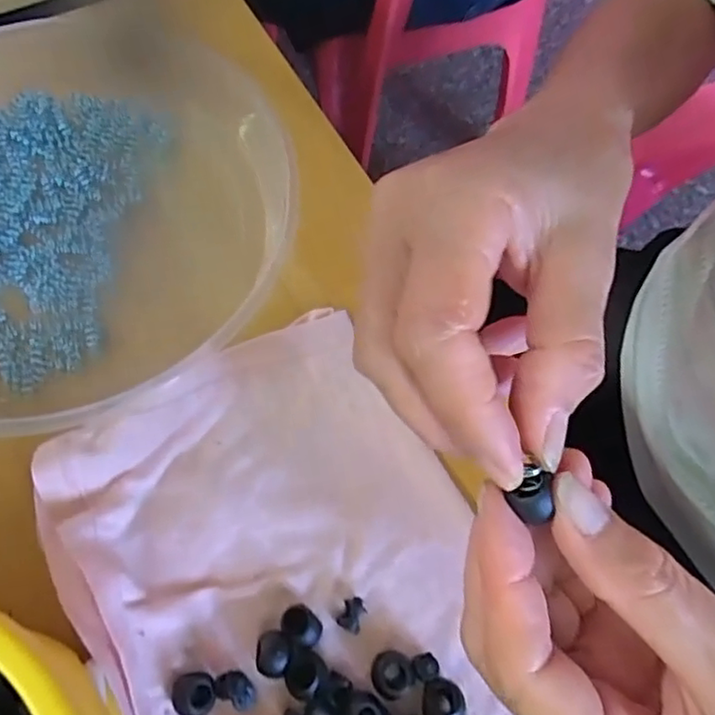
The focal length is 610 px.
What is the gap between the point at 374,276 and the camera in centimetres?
18.2

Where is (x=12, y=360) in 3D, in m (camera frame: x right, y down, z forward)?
(-0.160, 0.001, 0.266)

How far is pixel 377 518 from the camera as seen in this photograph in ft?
0.860

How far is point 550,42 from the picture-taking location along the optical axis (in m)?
1.208

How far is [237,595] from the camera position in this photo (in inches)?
9.44

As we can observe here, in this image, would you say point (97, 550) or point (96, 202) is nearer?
point (97, 550)

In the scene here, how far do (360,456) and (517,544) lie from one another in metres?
0.110

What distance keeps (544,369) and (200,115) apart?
0.833 ft

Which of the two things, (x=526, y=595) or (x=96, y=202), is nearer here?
(x=526, y=595)

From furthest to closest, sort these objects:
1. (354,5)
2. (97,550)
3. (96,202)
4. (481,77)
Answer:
(481,77)
(354,5)
(96,202)
(97,550)

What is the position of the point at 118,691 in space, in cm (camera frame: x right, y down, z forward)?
(-8.2, 11.2, 20.5)

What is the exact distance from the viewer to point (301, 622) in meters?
0.232

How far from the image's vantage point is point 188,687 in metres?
0.222

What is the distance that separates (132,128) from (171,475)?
196 millimetres

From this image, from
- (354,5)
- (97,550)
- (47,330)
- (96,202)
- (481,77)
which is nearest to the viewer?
(97,550)

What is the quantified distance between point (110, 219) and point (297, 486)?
0.544 ft

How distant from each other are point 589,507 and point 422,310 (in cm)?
6.9

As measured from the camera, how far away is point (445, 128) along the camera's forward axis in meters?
1.064

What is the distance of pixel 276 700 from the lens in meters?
0.229

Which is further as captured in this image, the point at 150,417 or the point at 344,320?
the point at 344,320

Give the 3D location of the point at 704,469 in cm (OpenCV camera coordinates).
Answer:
(16.0, 5.1, 31.4)

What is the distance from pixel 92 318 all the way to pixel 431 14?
0.573 m

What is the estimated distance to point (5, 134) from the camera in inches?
12.42
